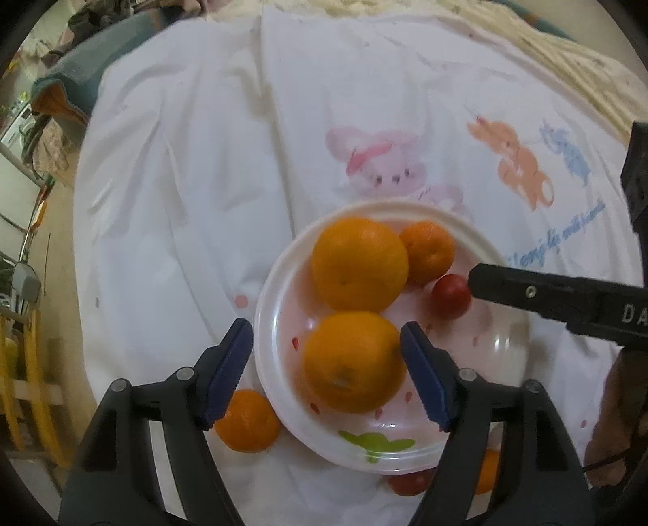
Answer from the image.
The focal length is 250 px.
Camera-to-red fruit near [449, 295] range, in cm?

About 15.0 cm.

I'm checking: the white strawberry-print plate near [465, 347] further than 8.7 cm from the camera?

yep

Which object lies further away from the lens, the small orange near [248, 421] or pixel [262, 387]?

My answer is pixel [262, 387].

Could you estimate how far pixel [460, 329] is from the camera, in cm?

The depth is 16.8 cm.

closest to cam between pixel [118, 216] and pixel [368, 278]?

Pixel [368, 278] is the nearer one.

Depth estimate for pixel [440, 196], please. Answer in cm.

About 20.1 cm.

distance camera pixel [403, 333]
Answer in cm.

Looks like 11.2 cm.

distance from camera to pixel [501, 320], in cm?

It's roughly 15.5 cm from the lens.

